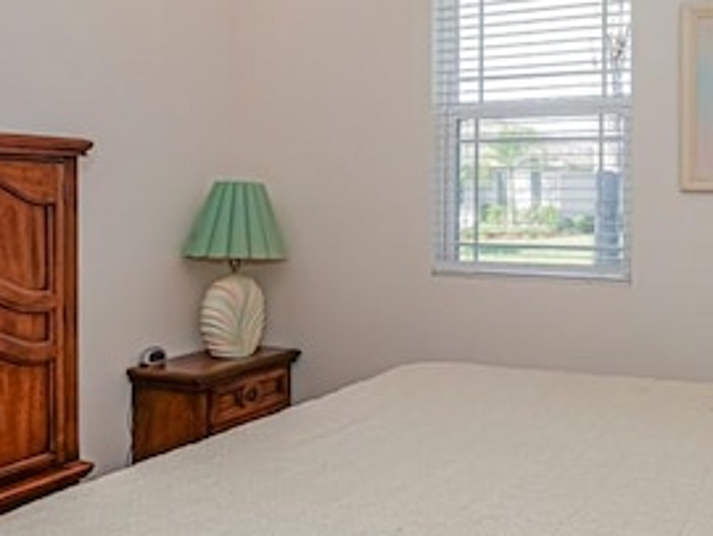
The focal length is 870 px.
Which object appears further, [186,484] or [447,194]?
[447,194]

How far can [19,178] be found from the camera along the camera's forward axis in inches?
107

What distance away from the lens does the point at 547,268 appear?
131 inches

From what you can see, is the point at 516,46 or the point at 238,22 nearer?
the point at 516,46

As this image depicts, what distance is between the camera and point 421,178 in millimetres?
3562

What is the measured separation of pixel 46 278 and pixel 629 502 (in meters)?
1.92

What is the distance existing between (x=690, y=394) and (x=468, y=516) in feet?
3.73

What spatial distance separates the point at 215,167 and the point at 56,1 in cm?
101

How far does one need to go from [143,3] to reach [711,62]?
7.35ft

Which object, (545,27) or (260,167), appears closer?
(545,27)

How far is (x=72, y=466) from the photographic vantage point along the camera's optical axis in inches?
116

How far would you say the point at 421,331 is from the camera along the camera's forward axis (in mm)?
3609

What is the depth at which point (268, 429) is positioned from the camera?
2245 mm

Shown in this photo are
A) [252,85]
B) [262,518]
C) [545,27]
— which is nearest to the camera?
[262,518]

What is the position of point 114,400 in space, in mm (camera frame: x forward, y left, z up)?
(3584, 901, -491)

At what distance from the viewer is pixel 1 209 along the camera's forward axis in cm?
267

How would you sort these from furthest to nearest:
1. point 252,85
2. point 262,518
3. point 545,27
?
point 252,85, point 545,27, point 262,518

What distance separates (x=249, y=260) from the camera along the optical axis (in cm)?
374

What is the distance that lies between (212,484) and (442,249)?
6.26 ft

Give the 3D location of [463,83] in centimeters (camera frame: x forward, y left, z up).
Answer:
(349, -44, 76)

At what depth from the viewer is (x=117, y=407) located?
3598mm

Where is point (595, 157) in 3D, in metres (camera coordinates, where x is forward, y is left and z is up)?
(3.21, -0.92, 0.42)

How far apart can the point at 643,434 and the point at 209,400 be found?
1.84 m
